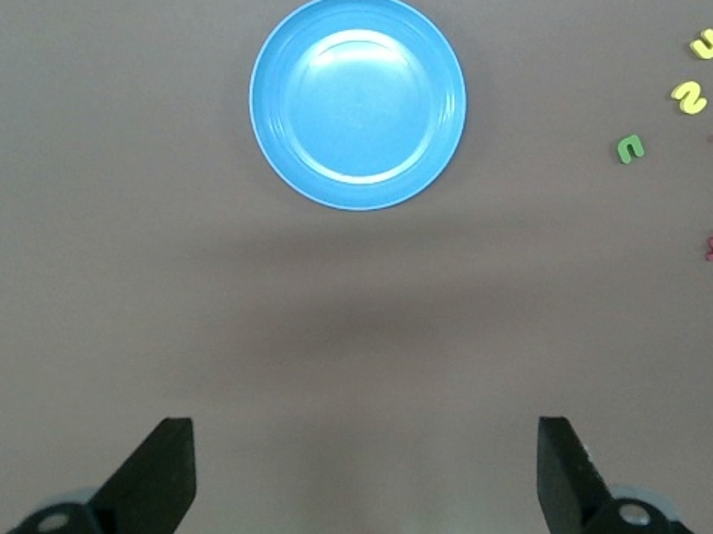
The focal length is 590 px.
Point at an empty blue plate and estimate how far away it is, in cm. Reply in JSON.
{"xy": [360, 100], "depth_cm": 54.8}
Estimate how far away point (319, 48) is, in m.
0.535
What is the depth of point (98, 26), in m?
0.529
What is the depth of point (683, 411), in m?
0.639
